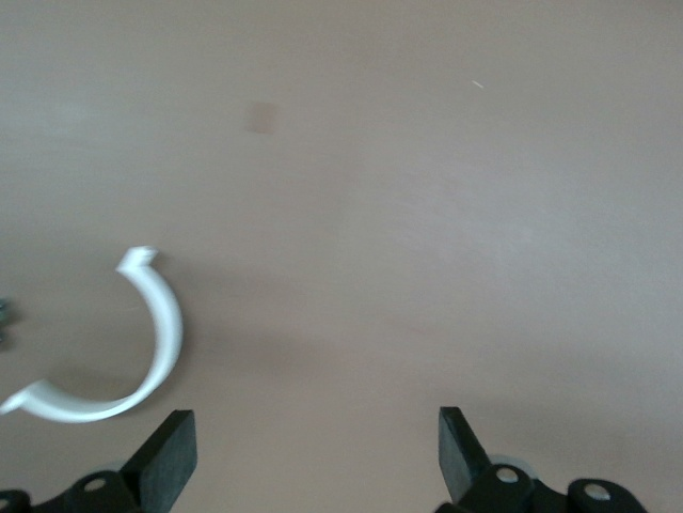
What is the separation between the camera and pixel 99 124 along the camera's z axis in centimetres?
39.0

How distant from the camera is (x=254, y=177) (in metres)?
0.40

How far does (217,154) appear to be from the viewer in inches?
15.63

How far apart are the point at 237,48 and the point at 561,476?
54.6 cm

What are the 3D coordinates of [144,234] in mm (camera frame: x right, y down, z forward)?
(-194, -26, 398)

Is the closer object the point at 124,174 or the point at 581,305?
the point at 124,174

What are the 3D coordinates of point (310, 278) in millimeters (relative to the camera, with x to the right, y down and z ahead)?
(-34, 17, 409)

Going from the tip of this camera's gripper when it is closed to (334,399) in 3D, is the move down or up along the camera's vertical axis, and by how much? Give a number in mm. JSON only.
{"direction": "down", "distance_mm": 77}

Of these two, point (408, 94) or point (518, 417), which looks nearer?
point (408, 94)

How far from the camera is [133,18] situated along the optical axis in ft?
1.26

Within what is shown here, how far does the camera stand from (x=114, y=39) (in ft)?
1.26

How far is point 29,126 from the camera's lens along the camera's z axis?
0.39m

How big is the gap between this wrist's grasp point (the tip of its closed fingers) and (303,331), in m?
0.25

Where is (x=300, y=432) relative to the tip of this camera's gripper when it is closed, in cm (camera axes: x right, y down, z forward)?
(-3.5, 11.1, 25.5)

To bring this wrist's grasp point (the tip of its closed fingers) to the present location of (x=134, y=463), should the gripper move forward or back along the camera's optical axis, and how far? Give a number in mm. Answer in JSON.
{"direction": "back", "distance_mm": 48}

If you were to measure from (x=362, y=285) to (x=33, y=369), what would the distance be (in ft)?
1.09

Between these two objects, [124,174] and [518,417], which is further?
[518,417]

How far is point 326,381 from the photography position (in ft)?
1.37

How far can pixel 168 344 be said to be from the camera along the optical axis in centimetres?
39.5

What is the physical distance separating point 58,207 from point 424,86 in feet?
1.22

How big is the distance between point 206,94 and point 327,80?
0.381 feet

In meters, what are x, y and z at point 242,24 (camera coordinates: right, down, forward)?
(-0.097, -0.225, 0.390)

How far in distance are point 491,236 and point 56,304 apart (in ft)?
1.42

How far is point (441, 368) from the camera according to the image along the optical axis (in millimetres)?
422

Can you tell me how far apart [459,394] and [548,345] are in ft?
0.34
